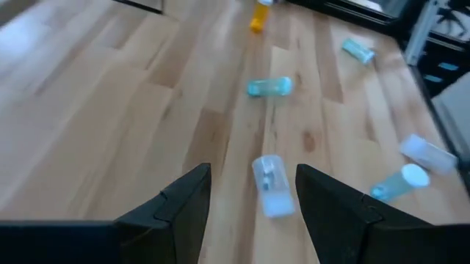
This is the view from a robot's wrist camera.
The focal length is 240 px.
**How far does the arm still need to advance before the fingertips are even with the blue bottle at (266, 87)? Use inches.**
10.1

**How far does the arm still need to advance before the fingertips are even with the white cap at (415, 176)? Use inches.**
5.1

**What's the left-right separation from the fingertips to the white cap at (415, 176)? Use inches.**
right by 7.3

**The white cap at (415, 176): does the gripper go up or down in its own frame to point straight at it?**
down

